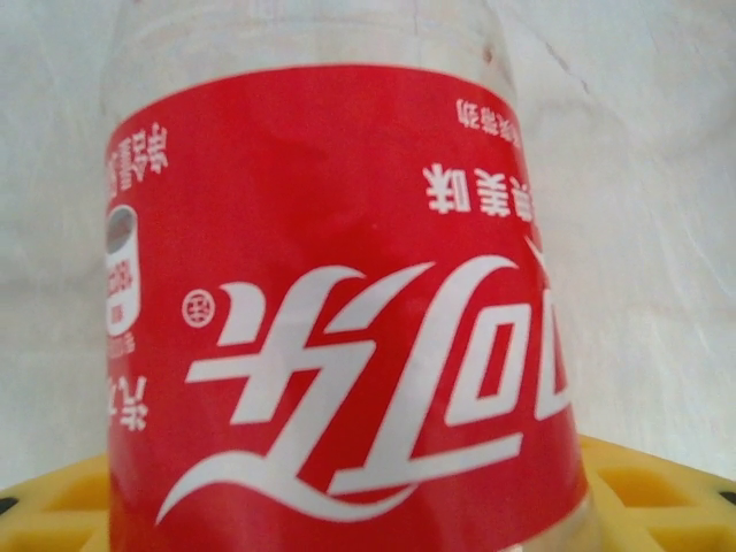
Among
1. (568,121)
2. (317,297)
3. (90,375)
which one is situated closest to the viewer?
(317,297)

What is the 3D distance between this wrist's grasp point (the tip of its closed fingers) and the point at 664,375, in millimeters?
88

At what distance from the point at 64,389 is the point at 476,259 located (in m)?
0.098

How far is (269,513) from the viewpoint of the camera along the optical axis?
47 millimetres

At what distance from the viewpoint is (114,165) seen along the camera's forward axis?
6.5 cm

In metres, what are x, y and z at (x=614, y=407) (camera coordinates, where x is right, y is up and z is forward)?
(0.068, -0.035, 0.121)

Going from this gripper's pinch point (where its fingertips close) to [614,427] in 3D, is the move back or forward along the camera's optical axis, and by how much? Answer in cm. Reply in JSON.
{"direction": "forward", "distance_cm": 2.7}

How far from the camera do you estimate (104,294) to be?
10.5 centimetres

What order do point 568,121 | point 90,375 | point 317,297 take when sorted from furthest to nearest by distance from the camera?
point 568,121, point 90,375, point 317,297

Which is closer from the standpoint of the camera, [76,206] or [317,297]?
[317,297]

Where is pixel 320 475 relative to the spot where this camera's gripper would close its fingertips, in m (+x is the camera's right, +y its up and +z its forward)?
(-0.005, 0.014, -0.045)

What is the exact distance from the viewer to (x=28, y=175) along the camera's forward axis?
0.343 ft

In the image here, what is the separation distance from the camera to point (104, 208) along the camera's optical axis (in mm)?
106

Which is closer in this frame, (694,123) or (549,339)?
(549,339)

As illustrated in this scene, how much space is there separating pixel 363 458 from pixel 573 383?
9.1 cm

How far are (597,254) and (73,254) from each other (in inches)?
5.25

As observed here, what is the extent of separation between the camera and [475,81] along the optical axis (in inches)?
2.56

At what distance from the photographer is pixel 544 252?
0.121m

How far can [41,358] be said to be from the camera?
10.2 cm

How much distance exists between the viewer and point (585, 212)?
12.3 cm

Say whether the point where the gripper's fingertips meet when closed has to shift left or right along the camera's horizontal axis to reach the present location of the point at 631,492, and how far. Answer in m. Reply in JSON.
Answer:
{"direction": "right", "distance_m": 0.038}

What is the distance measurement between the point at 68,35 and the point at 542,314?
0.124 meters

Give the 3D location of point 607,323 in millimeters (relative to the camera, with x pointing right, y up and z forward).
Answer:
(67, -13, 122)

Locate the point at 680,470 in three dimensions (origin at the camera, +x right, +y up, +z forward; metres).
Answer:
(0.049, -0.029, 0.068)

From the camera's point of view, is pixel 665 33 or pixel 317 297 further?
pixel 665 33

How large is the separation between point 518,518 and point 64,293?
10.4 centimetres

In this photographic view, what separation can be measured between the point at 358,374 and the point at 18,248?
9.6 cm
